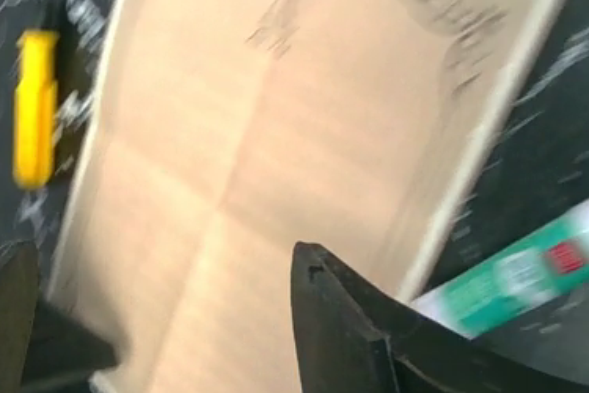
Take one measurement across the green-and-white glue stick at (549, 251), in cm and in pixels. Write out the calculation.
Actual size ≈ 1.9 cm
Endpoints: (538, 229), (569, 289)
Apparent size = √((569 − 538)² + (289 − 229)²) = 68 px
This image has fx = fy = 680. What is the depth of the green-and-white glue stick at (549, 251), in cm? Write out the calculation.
Depth = focal length × actual size ÷ apparent size = 680 × 1.9 ÷ 68 = 19.0 cm
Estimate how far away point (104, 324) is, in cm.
35.7
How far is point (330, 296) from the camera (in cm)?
10.8
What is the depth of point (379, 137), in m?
0.246
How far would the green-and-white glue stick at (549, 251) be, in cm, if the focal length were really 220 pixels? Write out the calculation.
Depth = focal length × actual size ÷ apparent size = 220 × 1.9 ÷ 68 = 6.1 cm
